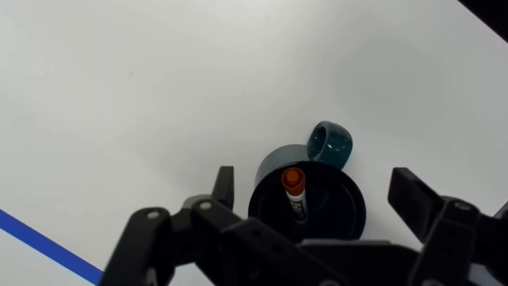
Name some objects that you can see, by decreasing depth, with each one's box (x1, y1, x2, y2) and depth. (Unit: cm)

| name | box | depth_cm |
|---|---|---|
| dark teal mug | [248, 160, 366, 243] | 30.1 |
| dark teal mug | [255, 121, 353, 186] | 25.8 |
| orange marker | [282, 168, 308, 224] | 22.8 |

